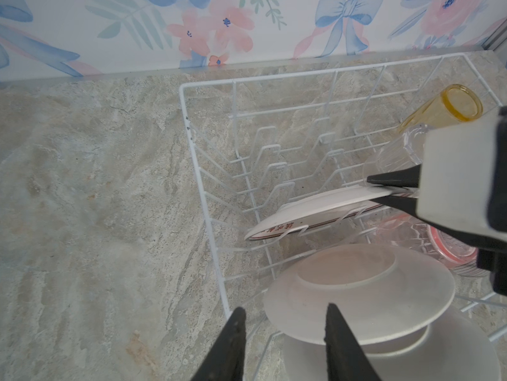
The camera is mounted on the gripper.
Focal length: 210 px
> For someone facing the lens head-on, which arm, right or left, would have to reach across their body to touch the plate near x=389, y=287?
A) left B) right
B
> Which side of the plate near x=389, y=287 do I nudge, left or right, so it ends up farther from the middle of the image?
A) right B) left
B
